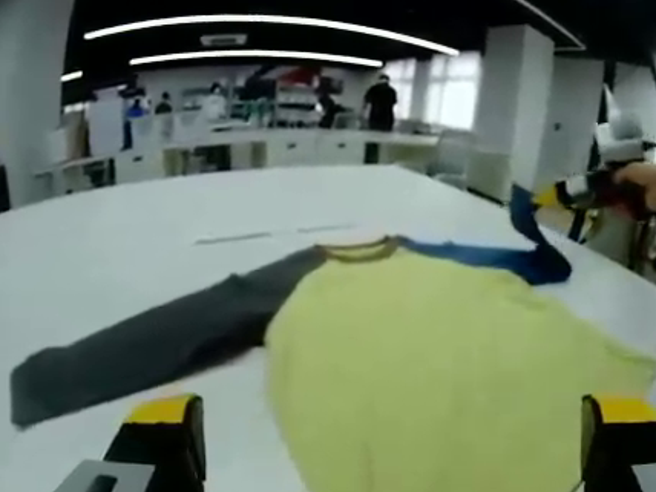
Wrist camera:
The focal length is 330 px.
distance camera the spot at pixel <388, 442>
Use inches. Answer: approx. 7.6 inches
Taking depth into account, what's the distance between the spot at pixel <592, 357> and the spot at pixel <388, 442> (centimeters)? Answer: approx. 24.4 centimeters
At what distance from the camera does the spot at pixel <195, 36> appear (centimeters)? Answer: approx. 494.0 centimeters
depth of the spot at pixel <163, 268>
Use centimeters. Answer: approx. 42.1 centimeters
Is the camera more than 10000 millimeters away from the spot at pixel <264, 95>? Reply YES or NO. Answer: NO
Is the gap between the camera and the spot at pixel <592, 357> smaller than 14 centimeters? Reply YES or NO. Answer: NO
